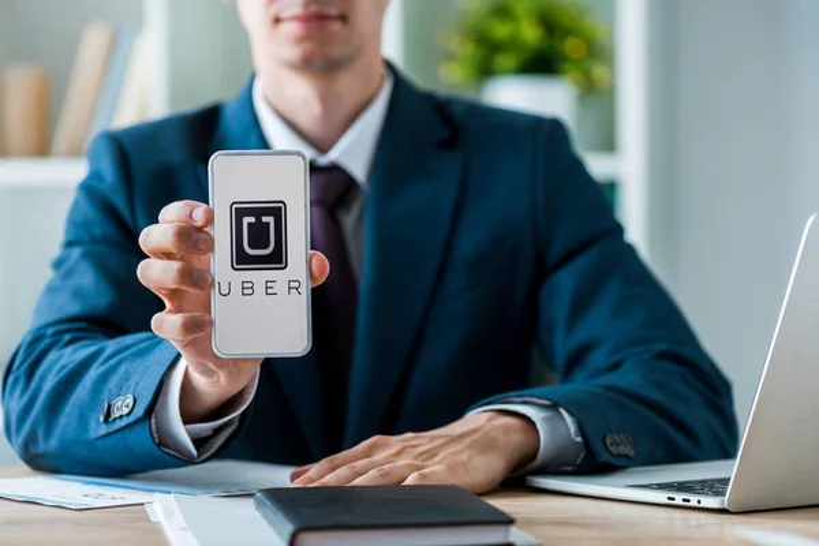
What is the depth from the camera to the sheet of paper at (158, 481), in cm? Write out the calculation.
Opposite edges: (52, 476), (288, 476)
Real span across the line of sight ≈ 24.0 cm
Span in pixels = 288 - 52 = 236 px
Focal length ≈ 1280 px
Depth = focal length × real span / span in pixels = 1280 × 24.0 / 236 = 130.2 cm
